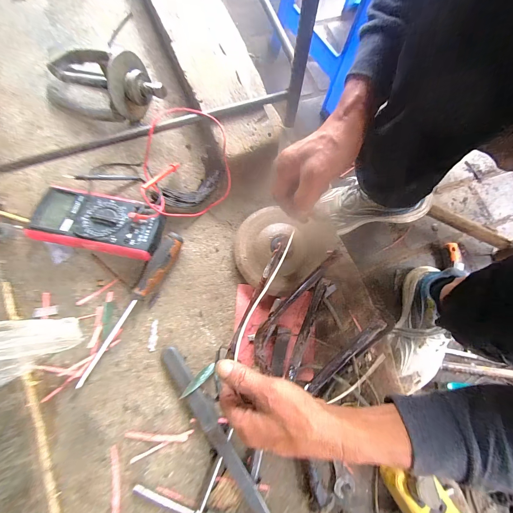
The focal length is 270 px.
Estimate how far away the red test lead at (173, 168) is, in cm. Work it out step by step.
Endpoints: (185, 106), (185, 217)
Actual span ≈ 17.4 cm
Span in the image = 217 - 106 = 111 px
Depth = focal length · actual span / span in the image = 270 · 17.4 / 111 = 42.3 cm
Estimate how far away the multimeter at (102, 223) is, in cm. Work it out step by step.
Endpoints: (33, 210), (162, 234)
Actual span ≈ 19.9 cm
Span in the image = √((162 - 33)² + (234 - 210)²) = 131 px
Depth = focal length · actual span / span in the image = 270 · 19.9 / 131 = 41.0 cm
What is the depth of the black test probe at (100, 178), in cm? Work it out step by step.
Endpoints: (65, 176), (142, 178)
Actual span ≈ 12.3 cm
Span in the image = √((142 - 65)² + (178 - 176)²) = 77 px
Depth = focal length · actual span / span in the image = 270 · 12.3 / 77 = 43.1 cm
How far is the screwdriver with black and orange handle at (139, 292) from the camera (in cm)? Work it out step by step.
Endpoints: (179, 235), (79, 387)
Actual span ≈ 26.2 cm
Span in the image = √((179 - 79)² + (387 - 235)²) = 182 px
Depth = focal length · actual span / span in the image = 270 · 26.2 / 182 = 38.9 cm
